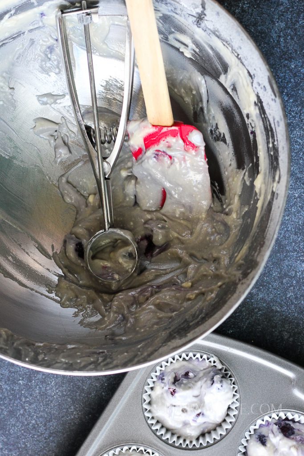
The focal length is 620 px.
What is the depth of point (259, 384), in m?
0.452
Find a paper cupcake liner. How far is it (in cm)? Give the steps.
Location: (203, 437)
Edges: (172, 358), (205, 445)
Apparent span = sqrt((205 - 172)**2 + (445 - 358)**2) = 93 px
Real span ~ 6.8 cm
Distance from the camera = focal length * real span / apparent span = 620 * 6.8 / 93 = 45.3 cm
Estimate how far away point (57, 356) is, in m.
0.381
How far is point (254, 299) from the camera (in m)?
0.469
